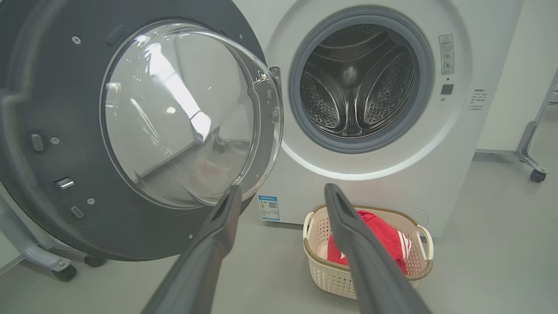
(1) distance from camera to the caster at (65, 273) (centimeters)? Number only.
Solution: 51.3
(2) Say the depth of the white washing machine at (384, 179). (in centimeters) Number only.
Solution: 58.5
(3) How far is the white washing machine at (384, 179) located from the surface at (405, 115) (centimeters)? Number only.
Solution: 17.6
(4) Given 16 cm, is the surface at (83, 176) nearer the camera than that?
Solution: Nope
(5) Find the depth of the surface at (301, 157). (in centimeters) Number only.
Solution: 63.5
